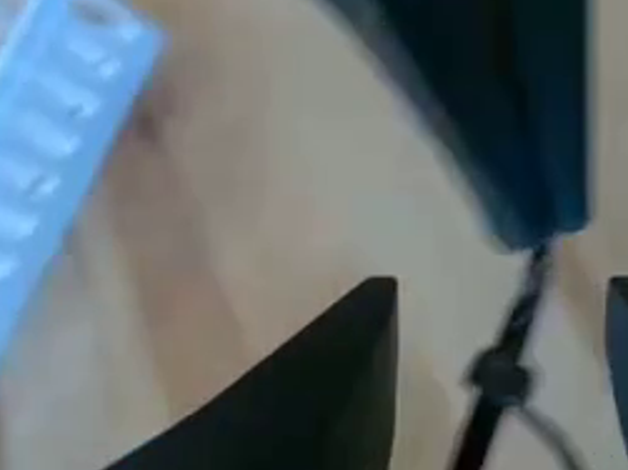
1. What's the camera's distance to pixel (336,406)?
around 7.0 cm
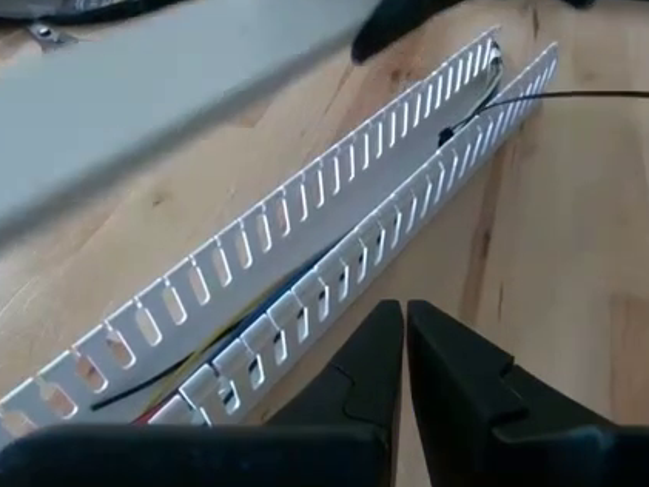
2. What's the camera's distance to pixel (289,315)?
around 21.0 cm
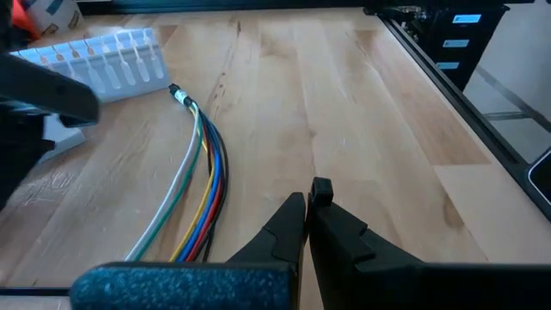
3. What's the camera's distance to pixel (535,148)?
around 153.9 cm
